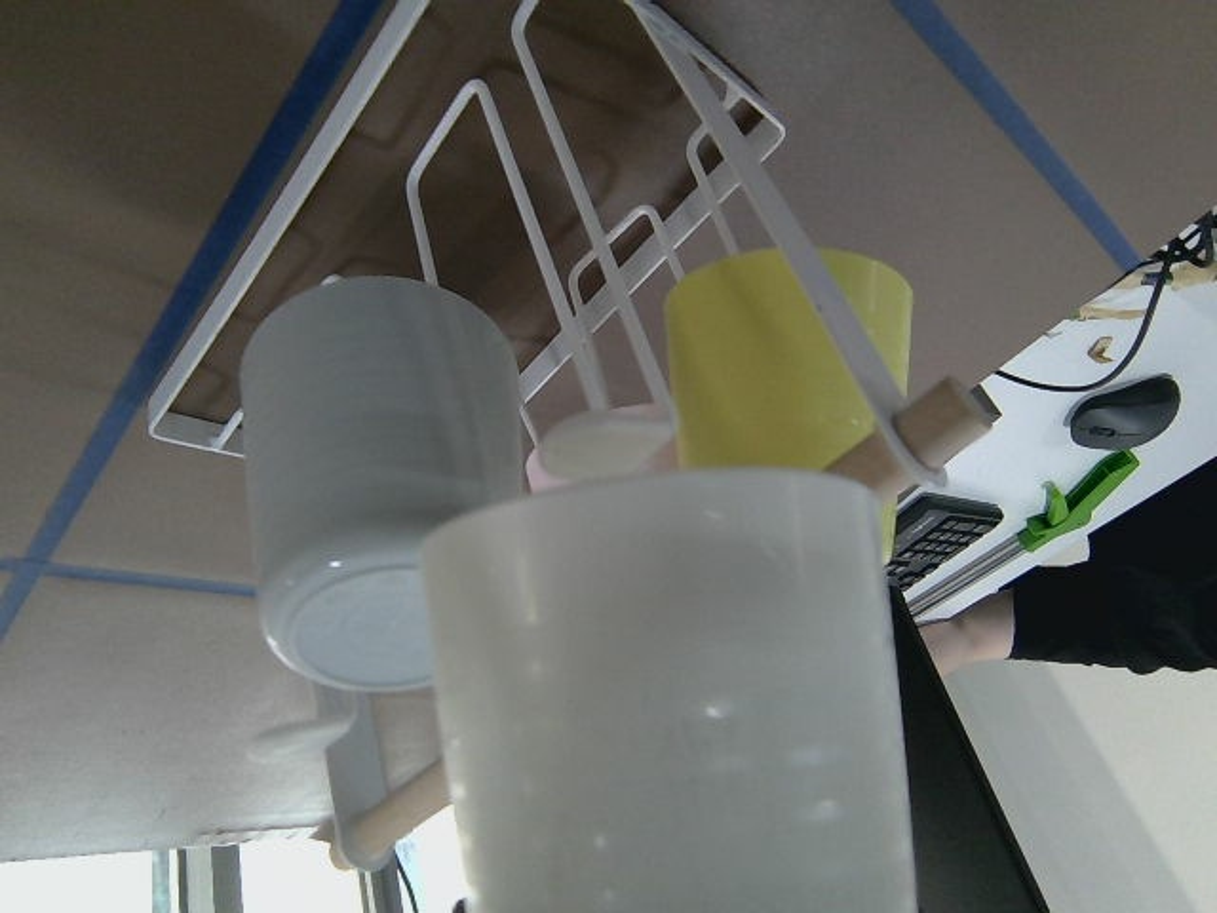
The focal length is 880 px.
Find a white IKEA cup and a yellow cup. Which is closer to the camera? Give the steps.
White IKEA cup: at (377, 381), depth ≈ 20.0 cm
Yellow cup: at (767, 394), depth ≈ 23.4 cm
Compare the depths: 20.0 < 23.4
Closer to the camera: white IKEA cup
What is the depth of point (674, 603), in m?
0.109
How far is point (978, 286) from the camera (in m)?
0.436
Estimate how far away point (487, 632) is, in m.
0.120
